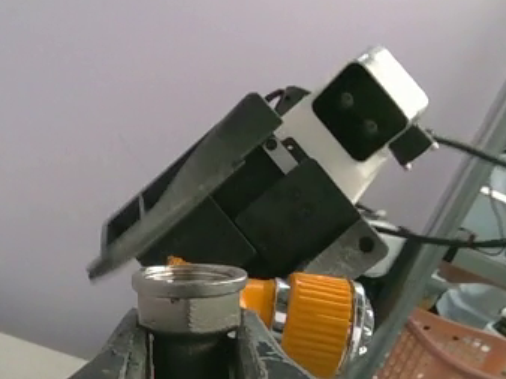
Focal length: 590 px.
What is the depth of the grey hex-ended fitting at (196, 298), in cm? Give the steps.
Real size ≈ 2.2 cm
Edges: (138, 298), (238, 298)
Apparent size = 238 - 138 = 100 px
Depth = focal length * real size / apparent size = 590 * 2.2 / 100 = 13.0 cm
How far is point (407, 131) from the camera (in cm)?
28.0
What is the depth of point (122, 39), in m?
0.73
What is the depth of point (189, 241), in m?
0.29
